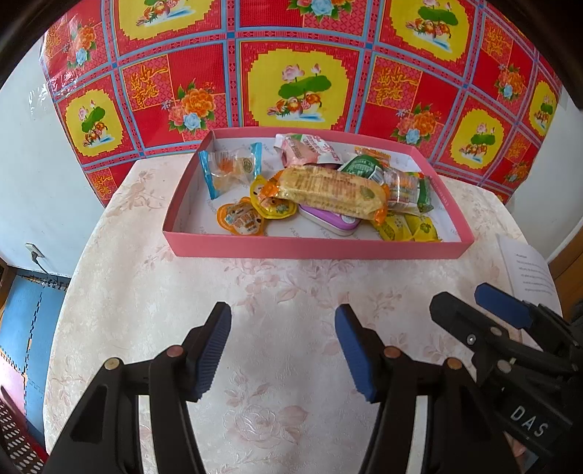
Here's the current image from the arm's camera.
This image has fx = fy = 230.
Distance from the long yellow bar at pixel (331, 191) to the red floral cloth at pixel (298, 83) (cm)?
The distance is about 14.7 centimetres.
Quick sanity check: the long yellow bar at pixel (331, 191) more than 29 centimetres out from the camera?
nope
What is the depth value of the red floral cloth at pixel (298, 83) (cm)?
Looks like 21.3 centimetres.
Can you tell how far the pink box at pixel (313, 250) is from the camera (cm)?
I'd say 16.5 centimetres.
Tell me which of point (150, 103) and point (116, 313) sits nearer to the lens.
Looks like point (116, 313).
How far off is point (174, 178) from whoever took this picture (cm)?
It's 23.3 centimetres away.
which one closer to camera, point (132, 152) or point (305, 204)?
Point (305, 204) is nearer.
